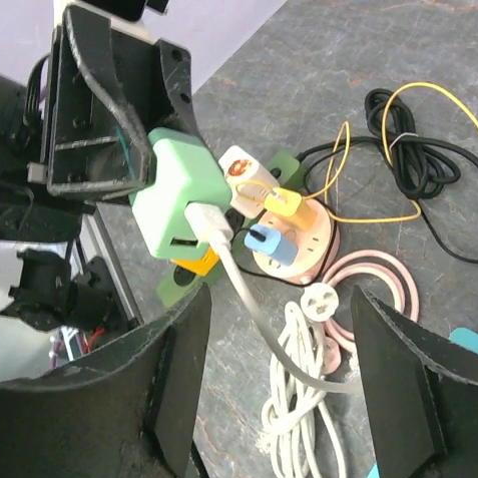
If the green adapter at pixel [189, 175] were stacked directly on top of the pale blue plug at pixel [279, 248], which way would the green adapter have to shift sideways in the image: right or left? -> Right.
Suppose the green adapter is rotated so it points at the pale blue plug at pixel [279, 248]. Does it then point left or right in the camera's view? -> Right.
